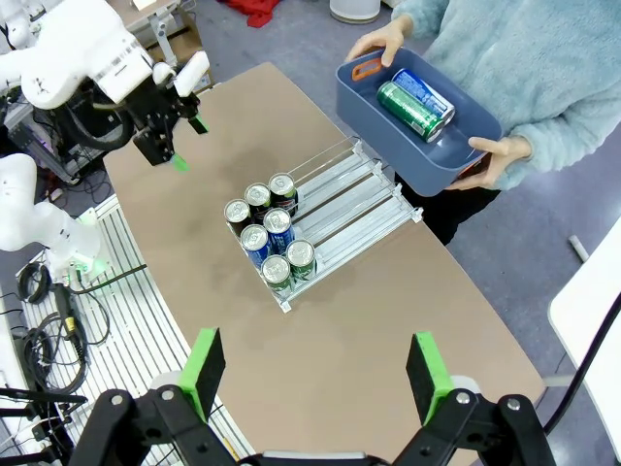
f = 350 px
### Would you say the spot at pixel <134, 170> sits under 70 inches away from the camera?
Yep.

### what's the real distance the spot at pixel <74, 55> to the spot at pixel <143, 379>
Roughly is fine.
31 inches.

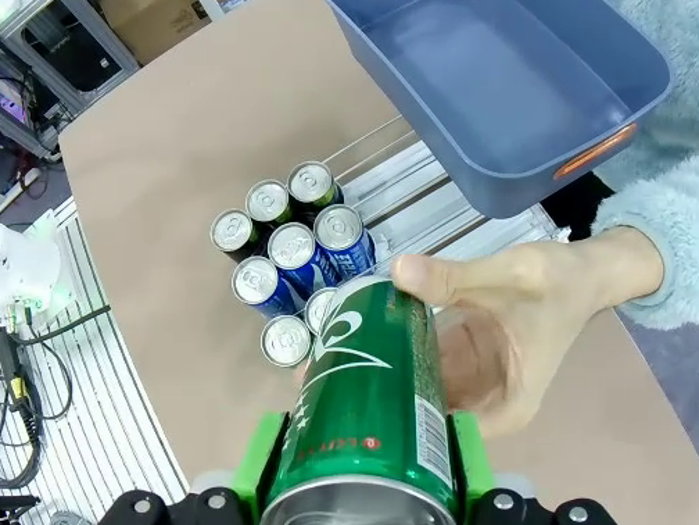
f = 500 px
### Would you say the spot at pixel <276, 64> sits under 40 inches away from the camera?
Yep.

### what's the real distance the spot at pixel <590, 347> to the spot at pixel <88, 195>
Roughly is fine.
32 inches.

